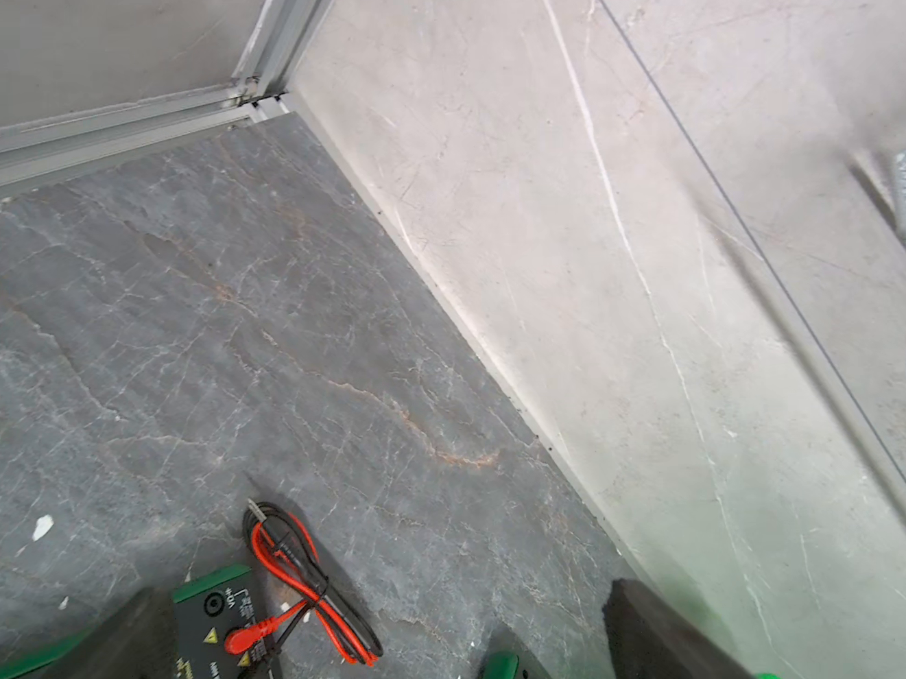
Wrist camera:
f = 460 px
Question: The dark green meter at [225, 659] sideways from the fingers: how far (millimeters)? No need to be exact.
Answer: Left: 79 millimetres

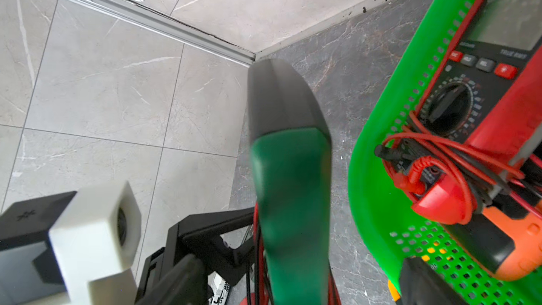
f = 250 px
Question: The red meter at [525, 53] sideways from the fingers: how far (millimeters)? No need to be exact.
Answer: Right: 128 millimetres

